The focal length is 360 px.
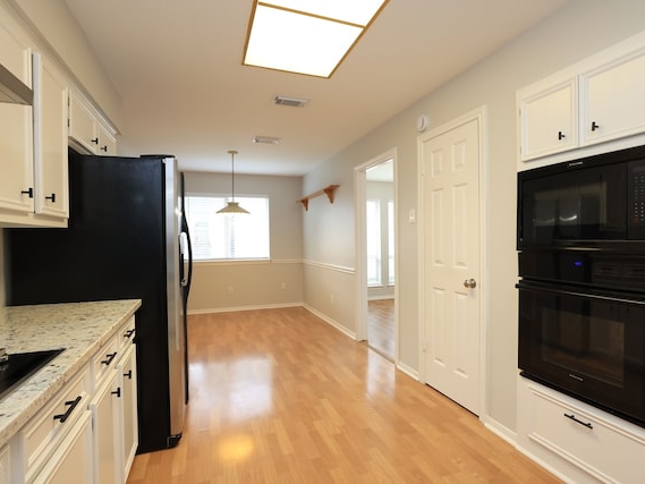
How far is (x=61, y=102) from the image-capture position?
6.03 ft

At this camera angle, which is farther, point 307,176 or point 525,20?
point 307,176

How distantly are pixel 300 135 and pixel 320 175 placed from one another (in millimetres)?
1651

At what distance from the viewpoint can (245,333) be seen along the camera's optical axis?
493cm

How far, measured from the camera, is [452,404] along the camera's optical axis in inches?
107

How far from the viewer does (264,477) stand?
1.96m

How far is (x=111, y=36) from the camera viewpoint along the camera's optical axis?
85.5 inches

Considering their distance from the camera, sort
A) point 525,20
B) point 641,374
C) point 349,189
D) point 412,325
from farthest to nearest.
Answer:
point 349,189 > point 412,325 > point 525,20 > point 641,374

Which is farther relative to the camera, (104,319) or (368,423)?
(368,423)

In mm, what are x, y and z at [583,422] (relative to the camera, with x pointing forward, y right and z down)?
(1744, 1305, 901)

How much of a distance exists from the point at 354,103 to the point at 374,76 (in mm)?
560

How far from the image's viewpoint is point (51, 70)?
1.74 metres

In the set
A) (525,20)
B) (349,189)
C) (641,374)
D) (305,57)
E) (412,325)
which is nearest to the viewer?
(641,374)

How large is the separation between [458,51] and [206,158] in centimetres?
400

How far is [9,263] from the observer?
200 centimetres

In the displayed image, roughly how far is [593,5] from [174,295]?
9.10 ft

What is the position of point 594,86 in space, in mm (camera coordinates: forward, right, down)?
(1700, 1329, -758)

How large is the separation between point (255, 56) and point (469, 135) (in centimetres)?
159

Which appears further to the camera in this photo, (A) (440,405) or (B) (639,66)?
(A) (440,405)

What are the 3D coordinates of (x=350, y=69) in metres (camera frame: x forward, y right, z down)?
(2.58, 0.21, -1.26)

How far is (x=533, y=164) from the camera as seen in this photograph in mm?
2039

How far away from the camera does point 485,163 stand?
7.86ft

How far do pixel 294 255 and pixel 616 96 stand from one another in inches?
224
